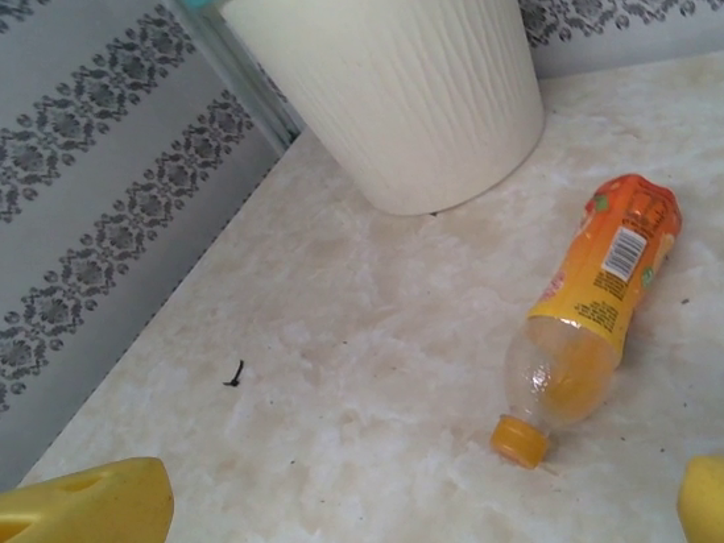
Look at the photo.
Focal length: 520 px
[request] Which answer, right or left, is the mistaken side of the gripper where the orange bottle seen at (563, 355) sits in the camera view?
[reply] Left
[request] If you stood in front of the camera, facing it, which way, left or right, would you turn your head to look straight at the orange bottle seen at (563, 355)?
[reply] Left
